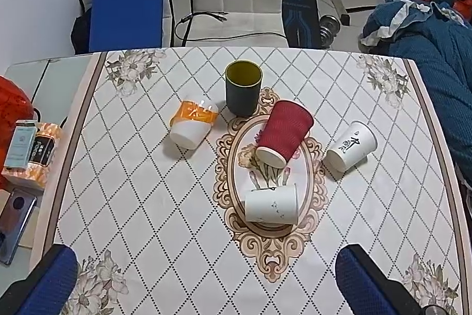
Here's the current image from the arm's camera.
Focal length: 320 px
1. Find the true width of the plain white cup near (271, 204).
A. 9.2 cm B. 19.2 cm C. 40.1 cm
A
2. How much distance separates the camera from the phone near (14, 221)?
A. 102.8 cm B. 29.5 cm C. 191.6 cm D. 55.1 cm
D
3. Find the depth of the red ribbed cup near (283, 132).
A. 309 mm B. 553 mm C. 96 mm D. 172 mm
B
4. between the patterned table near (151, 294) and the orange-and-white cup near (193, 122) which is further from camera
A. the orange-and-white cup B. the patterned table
A
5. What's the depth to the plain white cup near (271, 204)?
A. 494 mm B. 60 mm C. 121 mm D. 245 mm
A
